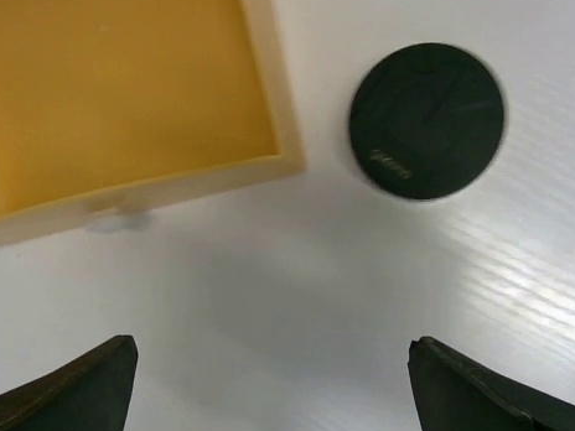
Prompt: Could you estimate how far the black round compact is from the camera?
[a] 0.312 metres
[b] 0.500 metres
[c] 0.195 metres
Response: c

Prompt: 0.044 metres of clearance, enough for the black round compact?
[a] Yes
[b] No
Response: b

